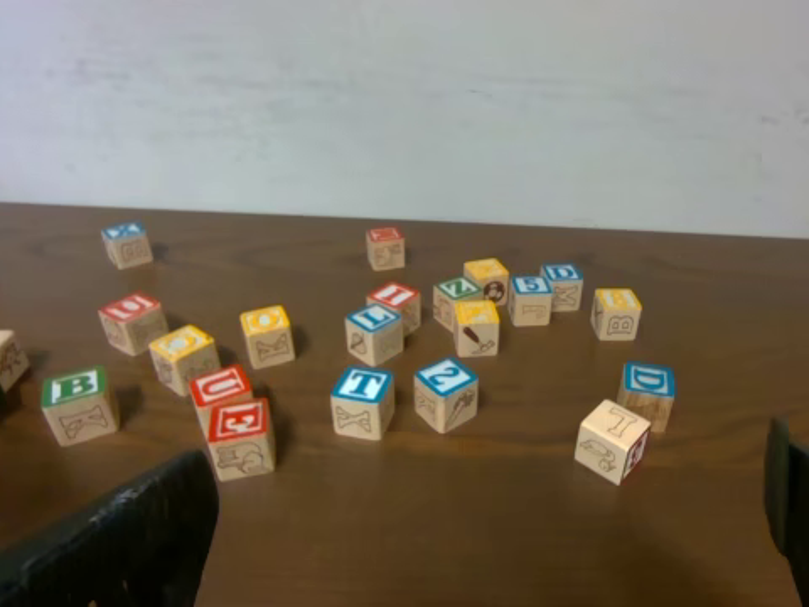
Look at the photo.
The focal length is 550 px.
- how wide would u say the yellow cube at column 265, row 322 is
- 2.9 cm
- depth of the pale block at column 614, row 430
- 30.6 cm
- Could you estimate how far the green-edged block at column 81, row 385 is from the camera?
- 31.4 cm
- Could you estimate how far the yellow cube at column 265, row 322 is from the camera?
- 37.8 cm
